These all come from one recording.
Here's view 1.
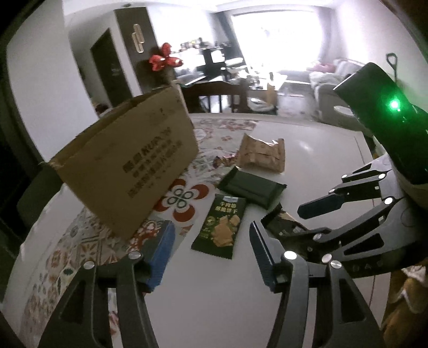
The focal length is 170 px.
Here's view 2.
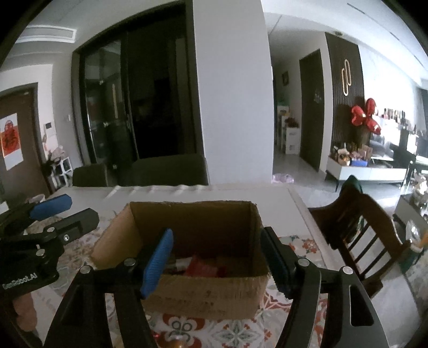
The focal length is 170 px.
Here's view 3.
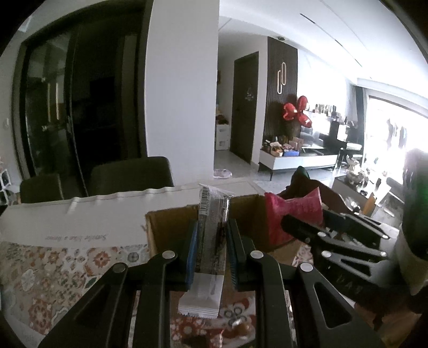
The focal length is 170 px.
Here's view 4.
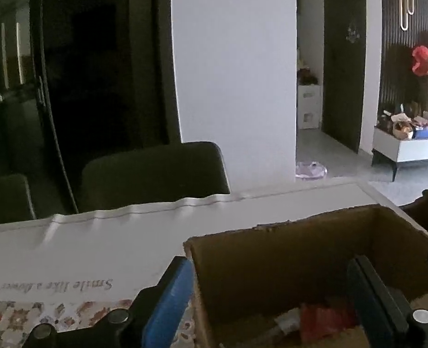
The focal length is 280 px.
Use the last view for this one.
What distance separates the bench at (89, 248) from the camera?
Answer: 20.9 inches
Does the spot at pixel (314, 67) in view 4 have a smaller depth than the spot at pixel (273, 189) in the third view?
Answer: nope
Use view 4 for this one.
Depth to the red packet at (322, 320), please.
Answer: 11.0 inches
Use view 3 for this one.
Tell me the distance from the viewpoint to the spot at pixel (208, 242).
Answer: 4.6 inches
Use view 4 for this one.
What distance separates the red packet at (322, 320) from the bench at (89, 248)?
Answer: 18.0 inches
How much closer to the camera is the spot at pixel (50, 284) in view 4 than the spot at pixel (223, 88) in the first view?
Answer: 6.2 inches
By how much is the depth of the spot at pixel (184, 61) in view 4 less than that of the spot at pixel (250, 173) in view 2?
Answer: 8.3 inches
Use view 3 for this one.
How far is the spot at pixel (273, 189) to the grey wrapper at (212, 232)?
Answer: 88.9 inches
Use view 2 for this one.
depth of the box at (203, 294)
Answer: 6.0 inches
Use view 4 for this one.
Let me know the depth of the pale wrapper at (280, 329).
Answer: 11.4 inches
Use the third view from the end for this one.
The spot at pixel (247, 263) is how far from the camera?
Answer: 11.9 inches
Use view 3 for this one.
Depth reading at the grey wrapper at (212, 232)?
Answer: 4.7 inches
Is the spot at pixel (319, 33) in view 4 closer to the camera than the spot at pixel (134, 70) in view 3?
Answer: nope
